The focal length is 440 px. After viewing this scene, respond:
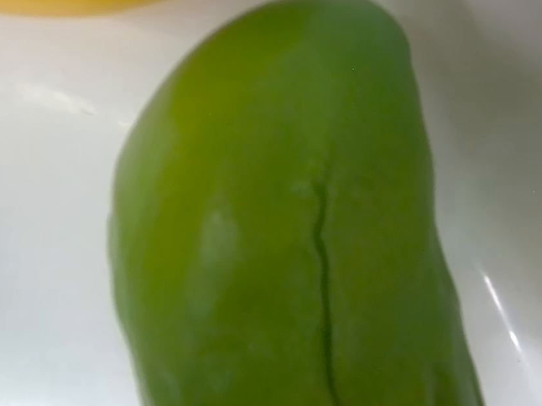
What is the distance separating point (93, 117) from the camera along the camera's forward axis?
0.08 m

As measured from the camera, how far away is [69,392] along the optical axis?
10.0 centimetres

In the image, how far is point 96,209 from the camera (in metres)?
0.09

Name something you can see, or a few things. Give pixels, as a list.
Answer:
- green mango [295, 262]

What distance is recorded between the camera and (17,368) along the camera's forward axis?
98mm

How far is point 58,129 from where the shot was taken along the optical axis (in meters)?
0.08

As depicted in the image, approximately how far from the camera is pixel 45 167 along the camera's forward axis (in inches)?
3.38
